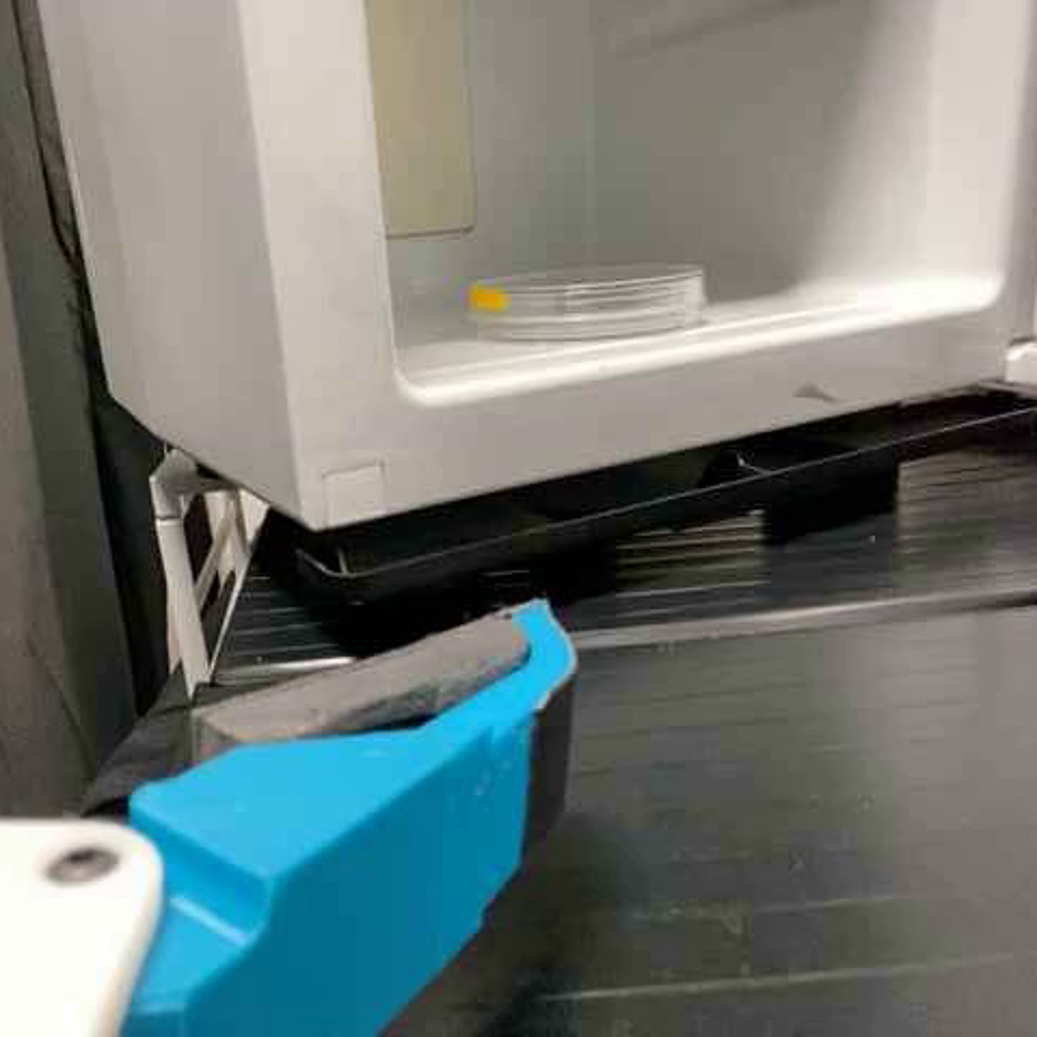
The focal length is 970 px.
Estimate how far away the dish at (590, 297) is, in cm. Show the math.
Physical span ≈ 9.3 cm
Edge pixels: (467, 312), (704, 295)
Apparent span = √((704 − 467)² + (312 − 295)²) = 238 px
Distance = focal length × physical span / apparent span = 970 × 9.3 / 238 = 37.9 cm
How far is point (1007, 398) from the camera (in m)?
0.40
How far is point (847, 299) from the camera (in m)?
0.43
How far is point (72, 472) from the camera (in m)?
0.82
